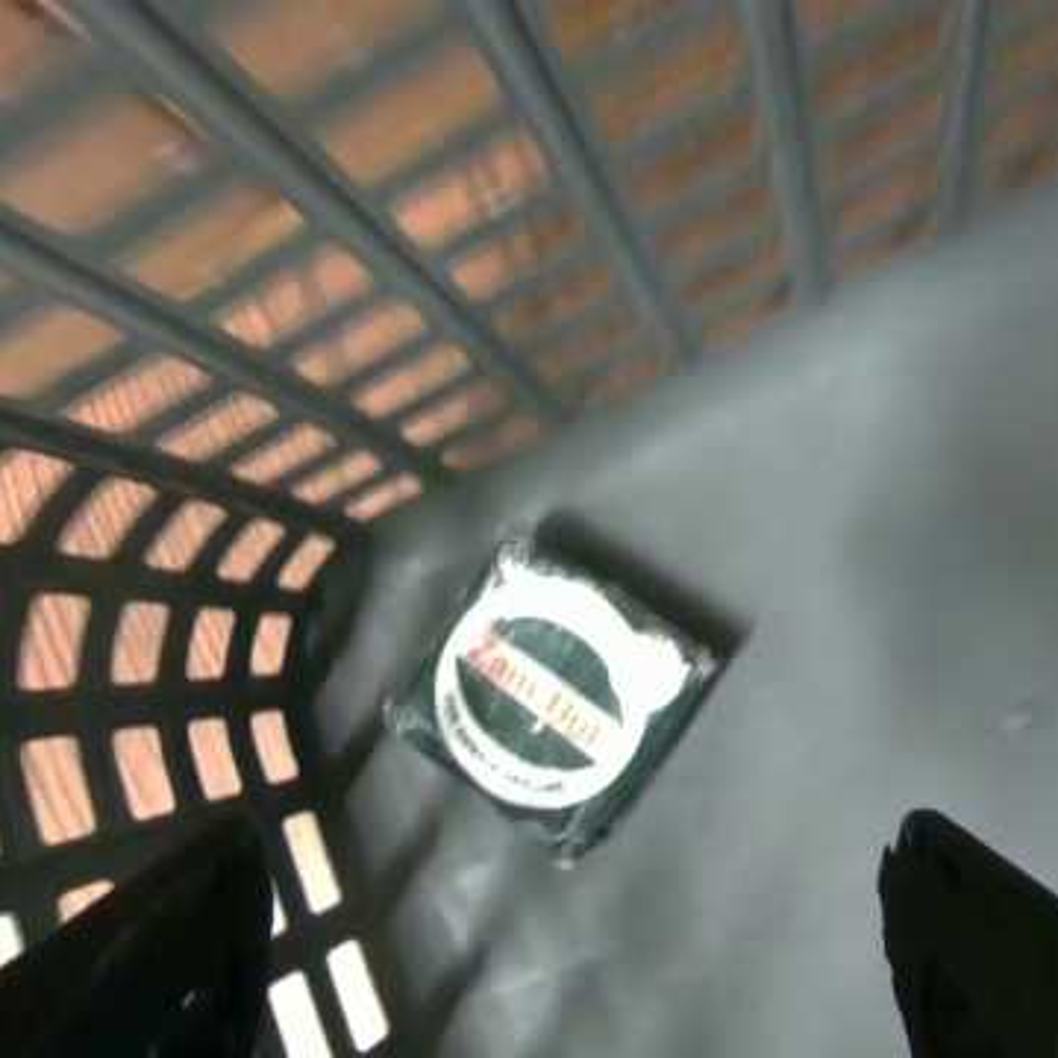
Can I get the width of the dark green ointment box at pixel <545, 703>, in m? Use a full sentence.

From the image, the width of the dark green ointment box at pixel <545, 703> is estimated at 0.06m.

